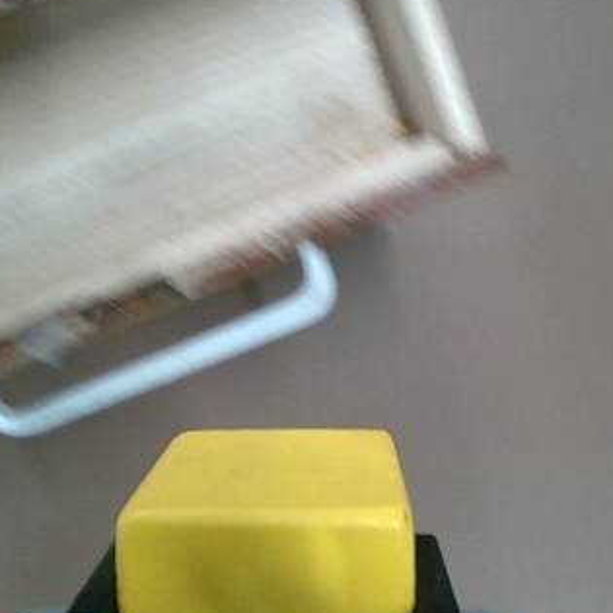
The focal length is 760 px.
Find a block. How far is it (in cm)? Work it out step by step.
Location: (263, 555)
Edges: (119, 597), (413, 597)
Size in the image = 413 - 119 = 294 px
Actual size ~ 5.0 cm
Depth = focal length * actual size / size in the image = 760 * 5.0 / 294 = 12.9 cm
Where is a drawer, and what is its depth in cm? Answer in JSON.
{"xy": [86, 156], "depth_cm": 35.1}
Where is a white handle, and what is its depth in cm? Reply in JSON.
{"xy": [312, 302], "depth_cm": 34.3}
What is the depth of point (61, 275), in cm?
35.6
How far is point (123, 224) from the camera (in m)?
0.356
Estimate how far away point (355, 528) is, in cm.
12.7
